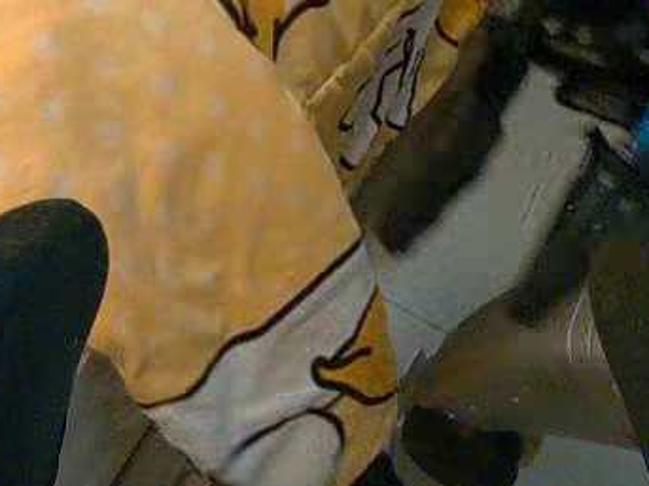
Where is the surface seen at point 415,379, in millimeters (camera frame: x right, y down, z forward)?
(62, 93, 542)

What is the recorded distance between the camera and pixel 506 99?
0.240 m

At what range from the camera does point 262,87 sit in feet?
1.148

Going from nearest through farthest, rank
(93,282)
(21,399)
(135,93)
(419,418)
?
(21,399)
(93,282)
(135,93)
(419,418)

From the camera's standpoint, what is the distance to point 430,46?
0.684 metres

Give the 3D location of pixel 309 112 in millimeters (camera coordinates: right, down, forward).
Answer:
(-9, -80, 463)

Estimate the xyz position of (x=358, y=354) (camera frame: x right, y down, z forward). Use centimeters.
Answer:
(1.9, 6.4, 45.2)

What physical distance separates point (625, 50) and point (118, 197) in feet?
0.651

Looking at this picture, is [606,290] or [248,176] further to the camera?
[248,176]

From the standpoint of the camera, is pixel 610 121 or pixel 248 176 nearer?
pixel 610 121

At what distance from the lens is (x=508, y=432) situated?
1.627 ft

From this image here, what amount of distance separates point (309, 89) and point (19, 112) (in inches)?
8.14

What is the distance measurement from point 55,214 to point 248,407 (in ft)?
1.112

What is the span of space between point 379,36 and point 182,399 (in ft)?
0.918

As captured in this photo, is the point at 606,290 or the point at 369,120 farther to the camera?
the point at 369,120

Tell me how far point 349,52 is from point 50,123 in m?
0.239

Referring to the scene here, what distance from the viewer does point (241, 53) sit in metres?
0.341

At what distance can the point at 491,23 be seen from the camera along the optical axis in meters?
0.233

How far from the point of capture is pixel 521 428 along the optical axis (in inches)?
18.16

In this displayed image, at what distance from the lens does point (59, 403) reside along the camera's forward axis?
0.278 ft

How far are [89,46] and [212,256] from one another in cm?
11.2

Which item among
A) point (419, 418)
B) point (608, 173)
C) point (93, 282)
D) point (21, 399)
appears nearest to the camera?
point (21, 399)

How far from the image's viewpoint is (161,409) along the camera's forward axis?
15.09 inches
